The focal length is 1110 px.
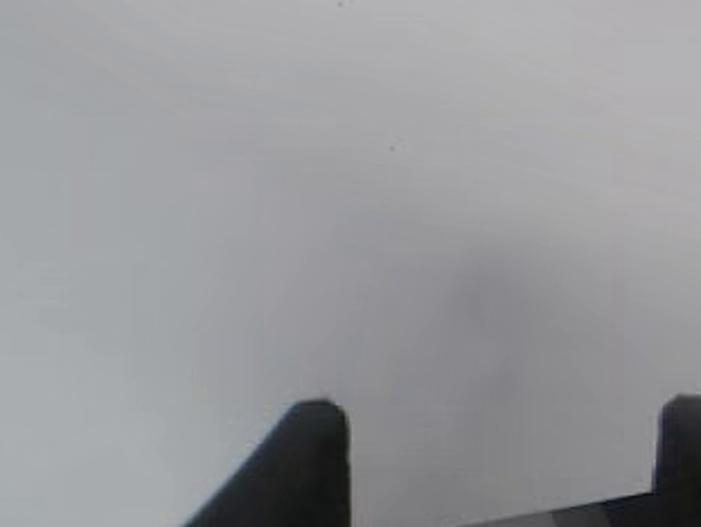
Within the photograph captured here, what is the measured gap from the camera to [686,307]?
0.294 meters

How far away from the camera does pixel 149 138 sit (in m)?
0.282

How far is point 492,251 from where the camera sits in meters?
0.289

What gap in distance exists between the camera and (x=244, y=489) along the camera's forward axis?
0.328ft

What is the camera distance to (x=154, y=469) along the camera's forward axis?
30.8 centimetres

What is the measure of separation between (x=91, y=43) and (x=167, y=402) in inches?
3.72

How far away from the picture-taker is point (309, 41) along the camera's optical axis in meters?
0.274

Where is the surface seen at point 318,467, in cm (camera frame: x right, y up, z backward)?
(-0.3, -1.8, -10.4)

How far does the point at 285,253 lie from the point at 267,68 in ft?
0.157

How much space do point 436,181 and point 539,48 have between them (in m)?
0.043

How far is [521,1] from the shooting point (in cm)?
27.1

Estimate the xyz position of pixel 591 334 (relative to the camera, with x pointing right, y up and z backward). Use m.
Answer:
(0.065, -0.019, -0.296)

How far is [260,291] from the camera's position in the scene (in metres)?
0.293

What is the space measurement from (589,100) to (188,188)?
104mm

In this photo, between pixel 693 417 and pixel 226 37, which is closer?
pixel 693 417

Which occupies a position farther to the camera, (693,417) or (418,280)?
(418,280)

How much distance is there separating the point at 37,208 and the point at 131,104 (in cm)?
3.5

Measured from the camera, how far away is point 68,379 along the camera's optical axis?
30.1 cm

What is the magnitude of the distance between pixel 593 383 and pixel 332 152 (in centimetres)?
9.5

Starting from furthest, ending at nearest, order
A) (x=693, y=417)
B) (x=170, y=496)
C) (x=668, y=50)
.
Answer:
(x=170, y=496)
(x=668, y=50)
(x=693, y=417)

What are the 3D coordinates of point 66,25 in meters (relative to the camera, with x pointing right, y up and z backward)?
(-0.068, 0.057, -0.275)

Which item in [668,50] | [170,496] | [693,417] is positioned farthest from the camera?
[170,496]
